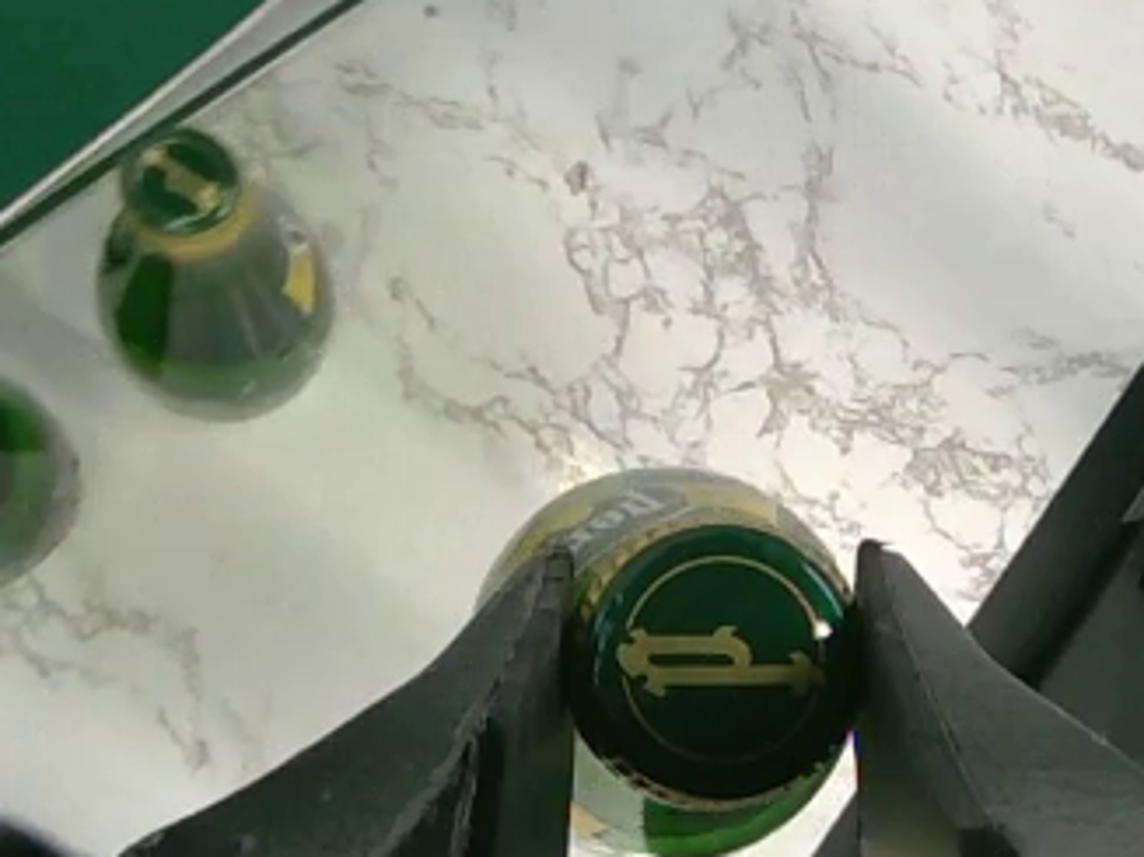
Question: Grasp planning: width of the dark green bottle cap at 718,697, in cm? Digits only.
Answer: 1.9

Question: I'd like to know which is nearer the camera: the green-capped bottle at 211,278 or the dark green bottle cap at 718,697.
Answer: dark green bottle cap

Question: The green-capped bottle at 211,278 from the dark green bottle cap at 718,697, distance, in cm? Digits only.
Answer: 24.5

